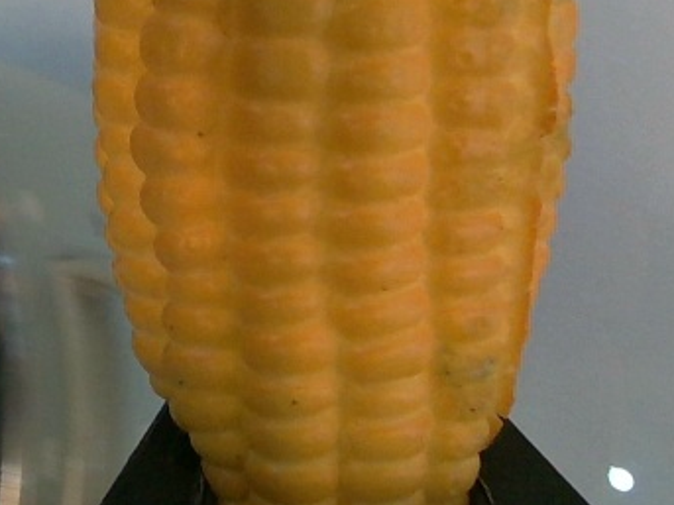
Is the spot at pixel (207, 274) more than 3 cm from where the picture was taken? -> yes
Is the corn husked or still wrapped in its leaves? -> The corn is husked, with its kernels exposed.
Say the depth of the spot at pixel (270, 350). -> about 6.8 cm
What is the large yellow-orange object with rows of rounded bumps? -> It is an ear of corn.
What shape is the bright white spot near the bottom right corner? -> The bright white spot is roughly round.
How far away from the viewer does the corn near (340, 164) sit? -> about 6.5 cm
